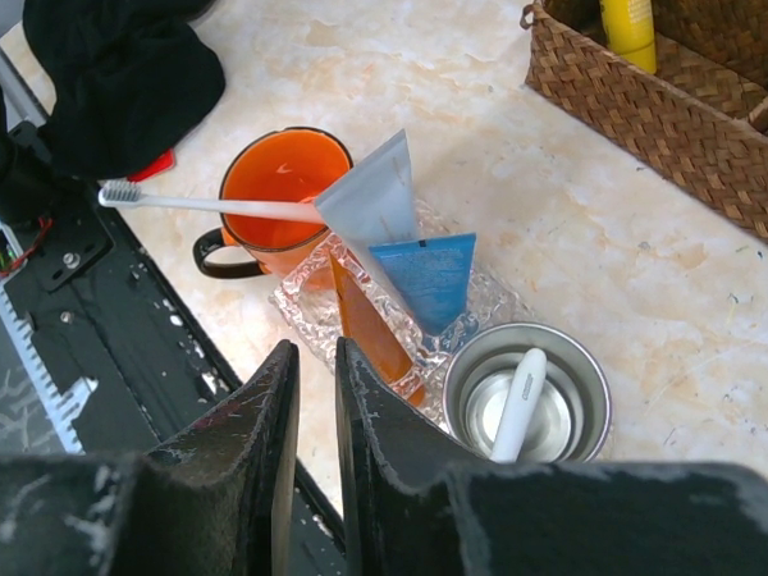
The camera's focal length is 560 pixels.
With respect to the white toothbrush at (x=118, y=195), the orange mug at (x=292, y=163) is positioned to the right in the frame.
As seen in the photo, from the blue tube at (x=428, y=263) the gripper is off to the left.
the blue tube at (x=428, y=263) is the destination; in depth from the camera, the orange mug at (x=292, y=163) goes closer
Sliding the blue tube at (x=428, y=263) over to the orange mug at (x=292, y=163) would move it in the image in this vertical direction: up.
